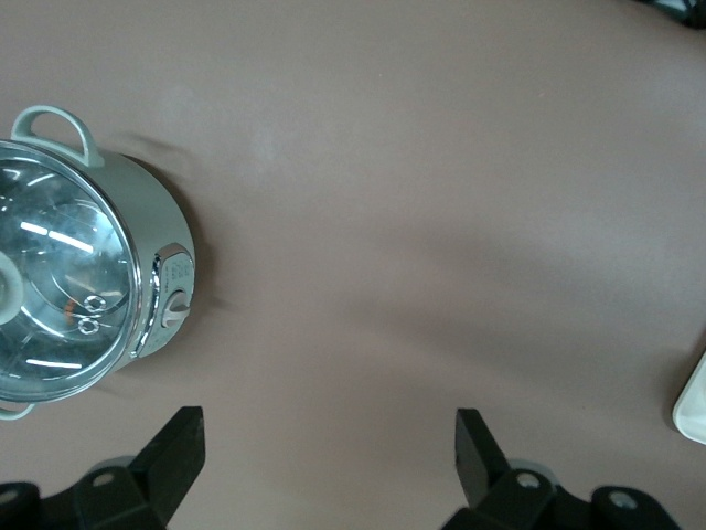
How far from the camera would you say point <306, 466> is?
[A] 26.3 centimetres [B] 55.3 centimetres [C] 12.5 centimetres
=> [B] 55.3 centimetres
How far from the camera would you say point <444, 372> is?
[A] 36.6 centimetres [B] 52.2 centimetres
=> [B] 52.2 centimetres
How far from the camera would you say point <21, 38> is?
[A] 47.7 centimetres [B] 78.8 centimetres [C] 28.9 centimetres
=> [A] 47.7 centimetres
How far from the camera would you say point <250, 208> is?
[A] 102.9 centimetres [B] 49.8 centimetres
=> [B] 49.8 centimetres
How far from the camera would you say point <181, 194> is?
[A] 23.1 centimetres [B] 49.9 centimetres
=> [B] 49.9 centimetres
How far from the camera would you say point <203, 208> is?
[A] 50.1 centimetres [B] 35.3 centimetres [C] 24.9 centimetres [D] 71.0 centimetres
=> [A] 50.1 centimetres
